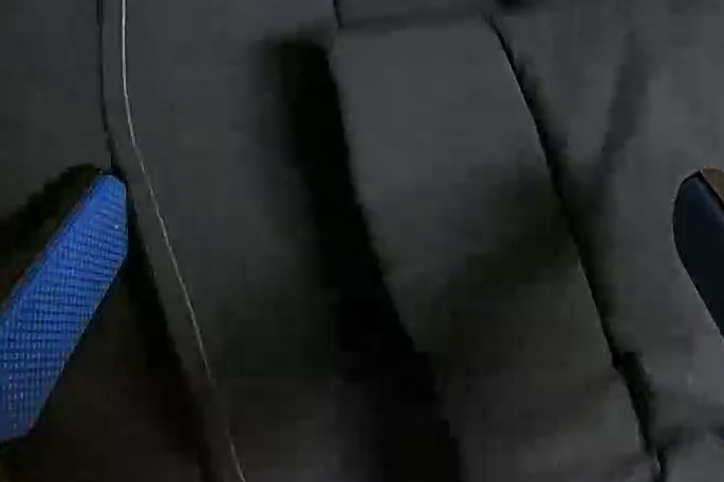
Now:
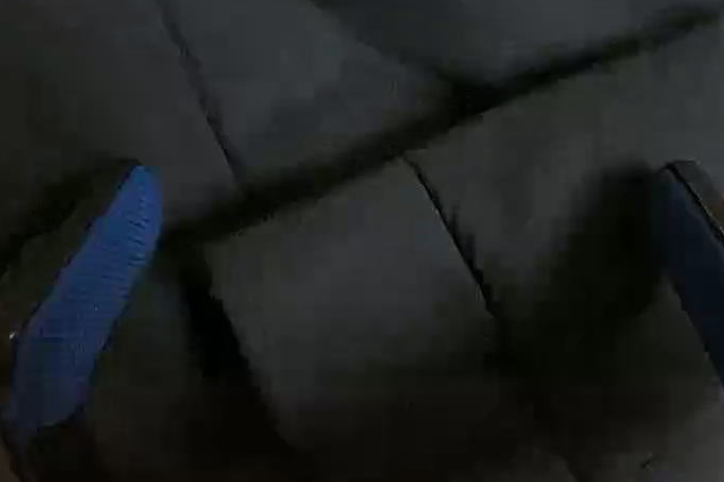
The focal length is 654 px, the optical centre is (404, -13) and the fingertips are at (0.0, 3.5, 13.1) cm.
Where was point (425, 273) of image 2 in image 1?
[499, 112]
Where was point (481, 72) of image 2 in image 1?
out of view
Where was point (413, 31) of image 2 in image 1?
out of view
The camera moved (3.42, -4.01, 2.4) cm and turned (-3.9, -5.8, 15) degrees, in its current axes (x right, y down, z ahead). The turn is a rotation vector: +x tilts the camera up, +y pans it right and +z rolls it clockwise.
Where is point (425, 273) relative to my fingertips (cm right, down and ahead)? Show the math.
Match in image 1: (499, 112)
Lens distortion: significant, but it mostly cancels in the depth
With the camera's turn undone = (499, 112) rotated by (3.9, 5.8, -15) degrees = (590, 31)
Disparity in y = 31 - 273 = -242 px
Pixels from centre = 31 - (-13) = 44 px
Depth = (focal length * move down - pixels from centre * move ahead) / disparity = (654 * (-4.01) - 44 * 2.4) / (-242) = (-2622.54 - 105.6) / (-242) = -2728.14 / (-242) = 11.3 cm
Right of the camera ~ 0.4 cm
Down from the camera ~ 5.3 cm
Offset = (right, down, depth) - fingertips = (0.4, 5.3, 11.3) - (0.0, 3.5, 13.1) = (0.4, 1.8, -1.8) cm
Between the fingers? maybe
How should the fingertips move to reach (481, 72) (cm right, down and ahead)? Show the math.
Match in image 1: out of view, so can't triangulate
Depth by eye ~ 14.8 cm
Right of the camera = (x - centre x) * depth / focal length = (481 - 404) * 14.8 / 654 = 1.7 cm
Down from the camera = (y - centre y) * depth / focal length = (72 - (-13)) * 14.8 / 654 = 1.9 cm
Offset = (right, down, depth) - fingertips = (1.7, 1.9, 14.8) - (0.0, 3.5, 13.1) = (1.7, -1.6, 1.7) cm
Between the fingers? no
